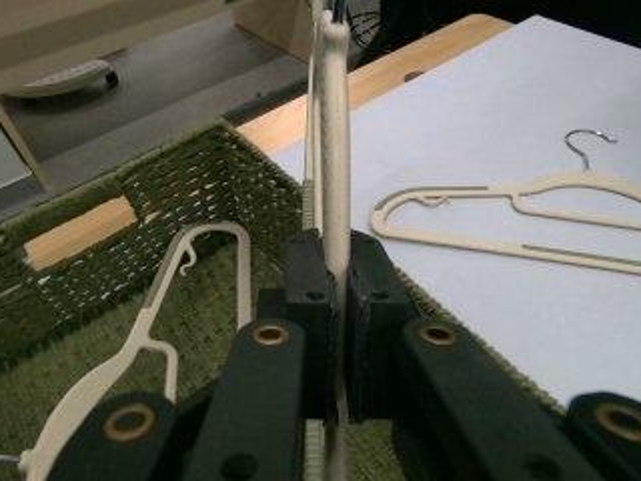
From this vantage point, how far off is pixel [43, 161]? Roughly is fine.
145 cm
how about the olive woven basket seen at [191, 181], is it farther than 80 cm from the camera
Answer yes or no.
no
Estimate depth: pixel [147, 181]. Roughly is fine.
31 cm
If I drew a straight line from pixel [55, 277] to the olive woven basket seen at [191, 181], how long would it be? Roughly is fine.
13 cm
